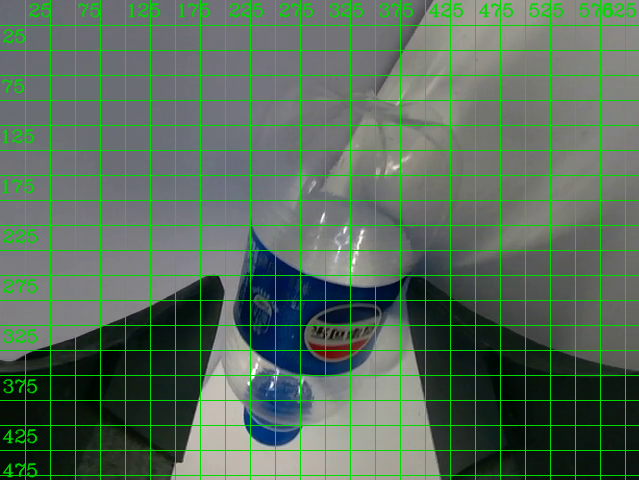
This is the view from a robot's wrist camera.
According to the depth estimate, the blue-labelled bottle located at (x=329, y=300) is 11.7 centimetres from the camera.
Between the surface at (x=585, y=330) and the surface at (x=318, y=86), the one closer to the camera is the surface at (x=585, y=330).
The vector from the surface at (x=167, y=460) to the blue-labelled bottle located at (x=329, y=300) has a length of 6.1 centimetres.
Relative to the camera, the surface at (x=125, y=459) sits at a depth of 8.3 centimetres.
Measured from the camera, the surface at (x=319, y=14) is 11.8 centimetres away.
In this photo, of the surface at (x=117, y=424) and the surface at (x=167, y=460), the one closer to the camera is the surface at (x=117, y=424).
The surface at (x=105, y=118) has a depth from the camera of 11.0 centimetres.
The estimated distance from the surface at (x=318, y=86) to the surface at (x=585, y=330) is 11.4 centimetres.
